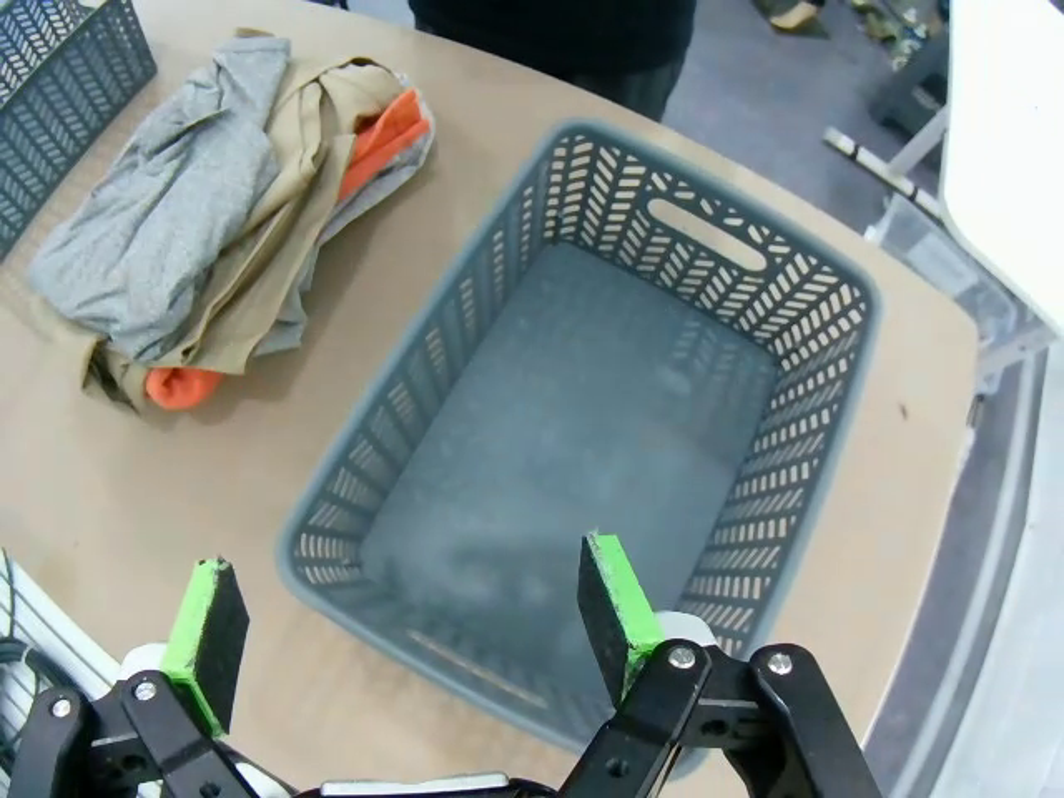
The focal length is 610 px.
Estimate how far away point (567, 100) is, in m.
0.485
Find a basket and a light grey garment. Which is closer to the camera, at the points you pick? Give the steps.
Basket: at (634, 364), depth ≈ 42.1 cm
Light grey garment: at (123, 266), depth ≈ 30.2 cm
Comparison: 30.2 < 42.1
Closer: light grey garment
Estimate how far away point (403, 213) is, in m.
0.444
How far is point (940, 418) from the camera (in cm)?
43.5
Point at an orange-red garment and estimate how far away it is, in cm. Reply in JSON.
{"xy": [175, 389], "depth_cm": 32.9}
